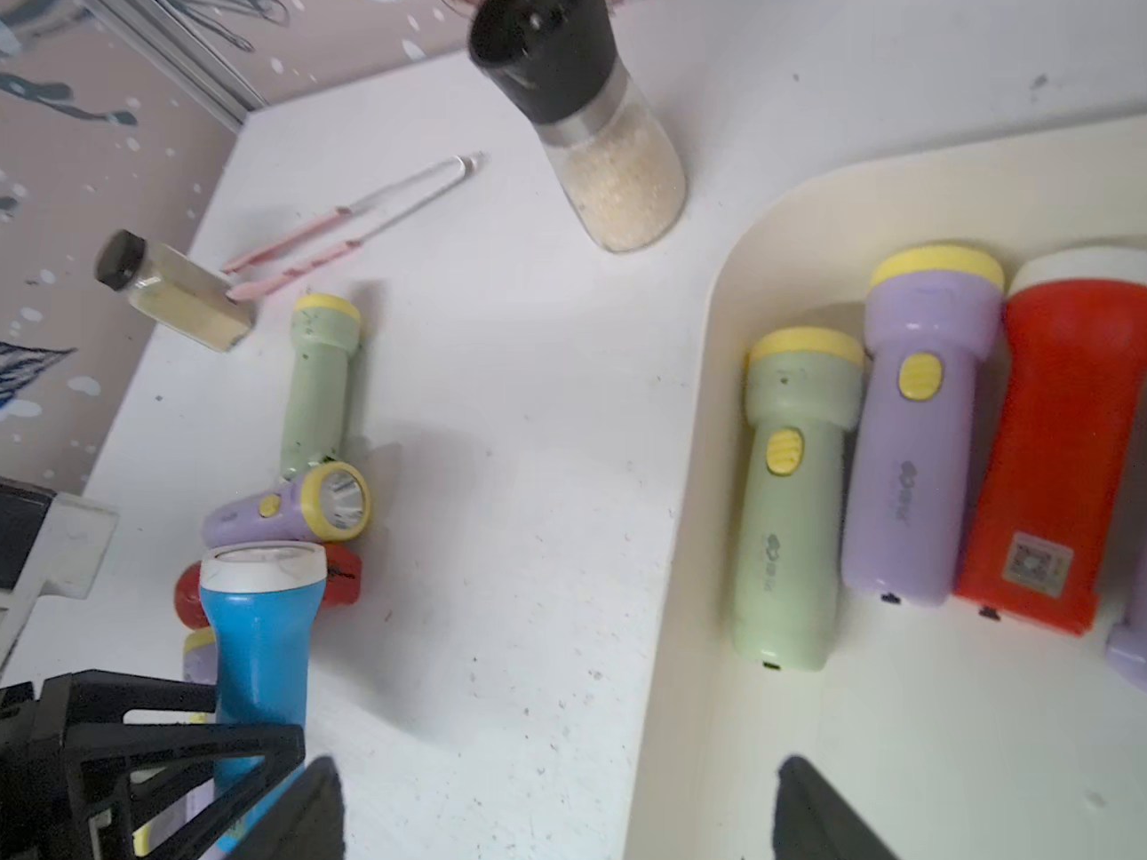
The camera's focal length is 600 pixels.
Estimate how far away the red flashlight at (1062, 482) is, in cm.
18.0
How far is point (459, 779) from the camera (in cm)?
29.7
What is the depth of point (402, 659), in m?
0.337
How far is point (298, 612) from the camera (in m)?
0.254
